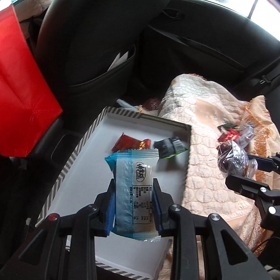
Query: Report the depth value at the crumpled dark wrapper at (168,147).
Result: 26.3 centimeters.
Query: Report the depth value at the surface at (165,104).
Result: 42.9 centimeters.
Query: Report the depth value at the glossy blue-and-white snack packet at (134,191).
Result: 9.7 centimeters.
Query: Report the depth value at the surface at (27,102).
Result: 16.2 centimeters.
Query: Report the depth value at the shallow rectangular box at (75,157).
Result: 25.0 centimeters.
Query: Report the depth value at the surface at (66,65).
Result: 20.0 centimeters.
